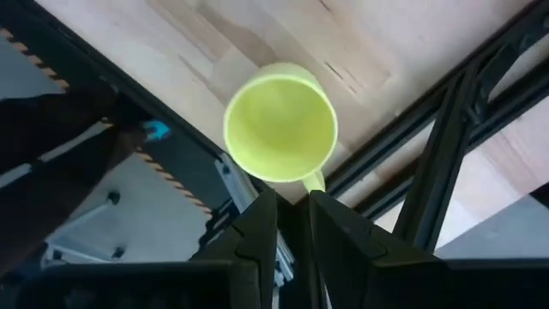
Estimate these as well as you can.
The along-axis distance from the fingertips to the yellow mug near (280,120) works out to 19cm.
